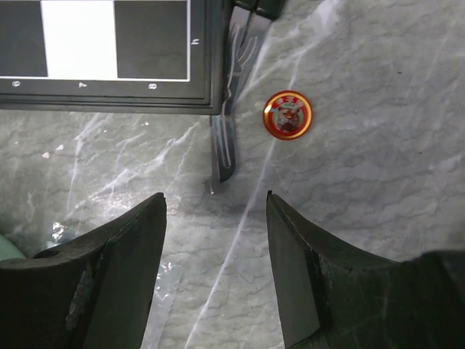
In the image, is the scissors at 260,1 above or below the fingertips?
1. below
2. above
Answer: 2.
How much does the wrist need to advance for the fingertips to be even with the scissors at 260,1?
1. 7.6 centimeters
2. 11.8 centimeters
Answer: 1.
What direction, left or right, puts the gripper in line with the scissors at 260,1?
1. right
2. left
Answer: 1.
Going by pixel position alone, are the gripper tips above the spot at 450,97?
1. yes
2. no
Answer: 2.
